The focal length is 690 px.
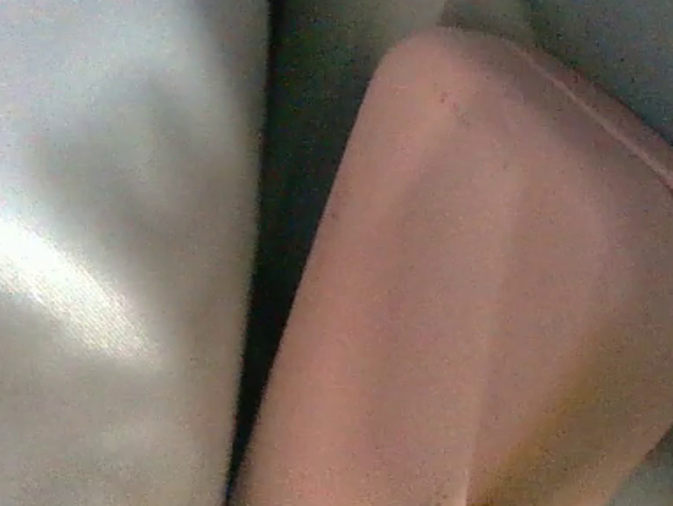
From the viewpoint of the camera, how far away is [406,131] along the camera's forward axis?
0.345 feet

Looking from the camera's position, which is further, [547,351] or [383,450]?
[383,450]

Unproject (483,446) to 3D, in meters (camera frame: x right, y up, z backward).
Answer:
(0.019, -0.026, -0.089)

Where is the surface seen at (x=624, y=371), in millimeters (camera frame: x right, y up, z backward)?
(35, -14, -79)

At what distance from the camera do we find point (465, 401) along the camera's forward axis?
9.2 cm

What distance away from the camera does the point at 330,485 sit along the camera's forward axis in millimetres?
121

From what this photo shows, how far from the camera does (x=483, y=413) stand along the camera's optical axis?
3.50 inches

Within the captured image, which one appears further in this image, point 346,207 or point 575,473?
point 346,207

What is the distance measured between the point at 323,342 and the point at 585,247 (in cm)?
6.1

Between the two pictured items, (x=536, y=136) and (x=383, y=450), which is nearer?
(x=536, y=136)

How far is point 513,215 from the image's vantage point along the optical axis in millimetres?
86

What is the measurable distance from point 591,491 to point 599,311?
0.034 metres

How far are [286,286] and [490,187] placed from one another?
0.387 feet

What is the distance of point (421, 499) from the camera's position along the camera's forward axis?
0.099 m

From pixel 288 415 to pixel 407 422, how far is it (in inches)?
1.57

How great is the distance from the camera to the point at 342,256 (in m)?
0.121

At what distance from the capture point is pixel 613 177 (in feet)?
0.256

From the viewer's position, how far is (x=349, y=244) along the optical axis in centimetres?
11.9

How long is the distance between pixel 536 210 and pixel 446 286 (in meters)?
0.019

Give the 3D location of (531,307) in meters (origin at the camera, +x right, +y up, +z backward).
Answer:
(0.024, -0.007, -0.083)
